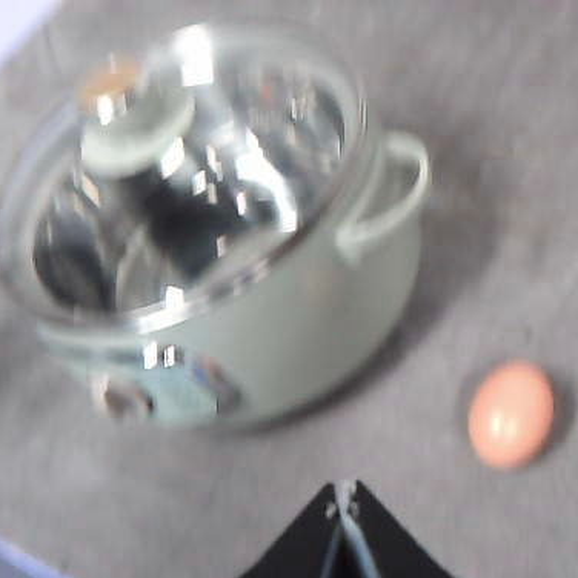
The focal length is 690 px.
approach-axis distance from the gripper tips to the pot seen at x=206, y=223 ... 418 millimetres.
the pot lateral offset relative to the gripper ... Left 104 millimetres.
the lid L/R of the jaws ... Left.
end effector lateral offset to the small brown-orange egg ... Right 89 millimetres.
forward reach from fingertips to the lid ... 408 millimetres.
